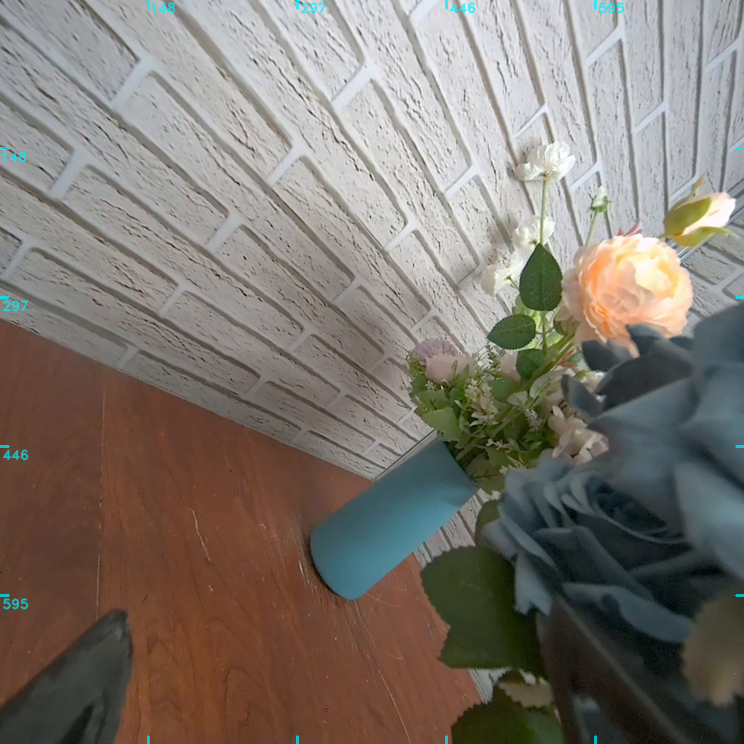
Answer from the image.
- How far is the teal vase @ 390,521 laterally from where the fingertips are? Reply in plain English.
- Taken left-right from the claw, the teal vase @ 390,521 is located 64 millimeters right.
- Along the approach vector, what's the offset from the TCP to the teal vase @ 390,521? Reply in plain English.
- The axial distance from the jaws to the teal vase @ 390,521 is 308 millimeters.
